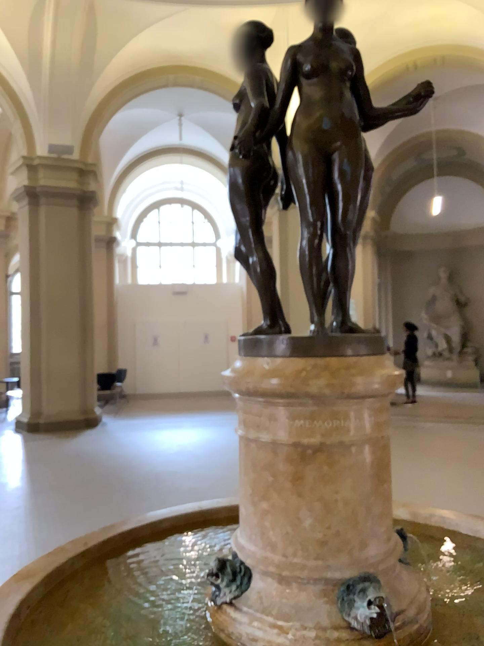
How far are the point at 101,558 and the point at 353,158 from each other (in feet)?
5.48

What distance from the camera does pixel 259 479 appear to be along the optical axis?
147 cm

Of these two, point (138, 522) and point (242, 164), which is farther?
point (138, 522)

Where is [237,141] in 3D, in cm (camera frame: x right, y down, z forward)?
(-2, -49, 149)

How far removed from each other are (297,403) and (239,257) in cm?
49

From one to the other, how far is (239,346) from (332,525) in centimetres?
54

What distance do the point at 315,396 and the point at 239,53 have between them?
3.48ft

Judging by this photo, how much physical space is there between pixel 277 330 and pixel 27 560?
3240 mm

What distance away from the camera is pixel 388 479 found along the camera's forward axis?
152 cm

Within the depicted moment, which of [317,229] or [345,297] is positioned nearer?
[317,229]

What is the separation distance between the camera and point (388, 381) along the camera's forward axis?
144cm

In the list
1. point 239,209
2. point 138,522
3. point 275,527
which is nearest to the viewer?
point 275,527

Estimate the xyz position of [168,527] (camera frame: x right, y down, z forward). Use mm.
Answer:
(-314, 872, 2295)

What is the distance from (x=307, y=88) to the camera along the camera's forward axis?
1465mm

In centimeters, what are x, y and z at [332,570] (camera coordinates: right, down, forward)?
(23, 64, 140)

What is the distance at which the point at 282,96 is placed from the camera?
1.56 m

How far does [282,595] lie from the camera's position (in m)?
1.40

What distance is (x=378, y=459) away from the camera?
4.85 feet

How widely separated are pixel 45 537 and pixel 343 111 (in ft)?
13.0

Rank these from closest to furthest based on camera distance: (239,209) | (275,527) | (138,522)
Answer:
(275,527)
(239,209)
(138,522)

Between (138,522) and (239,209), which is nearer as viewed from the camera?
(239,209)

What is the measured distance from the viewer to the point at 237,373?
4.86 ft

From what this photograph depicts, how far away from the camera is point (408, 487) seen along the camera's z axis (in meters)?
3.15
